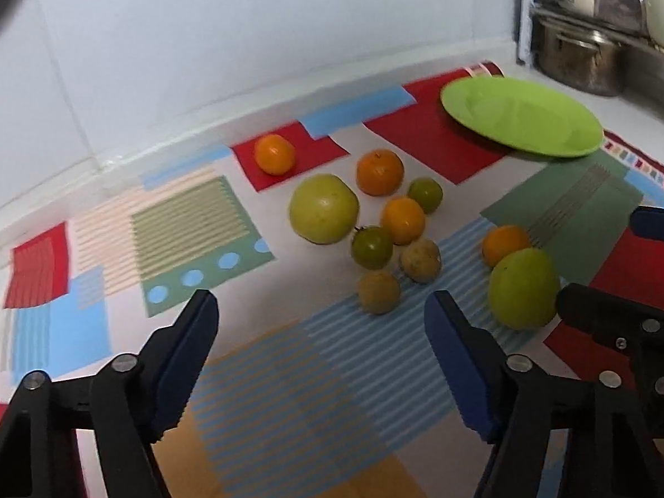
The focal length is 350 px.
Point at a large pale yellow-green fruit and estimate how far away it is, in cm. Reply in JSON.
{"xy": [324, 208], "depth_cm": 23.6}
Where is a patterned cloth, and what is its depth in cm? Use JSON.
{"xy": [269, 412], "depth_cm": 16.4}
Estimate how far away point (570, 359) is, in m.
0.15
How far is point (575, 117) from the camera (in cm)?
35.6
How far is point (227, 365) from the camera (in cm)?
18.9
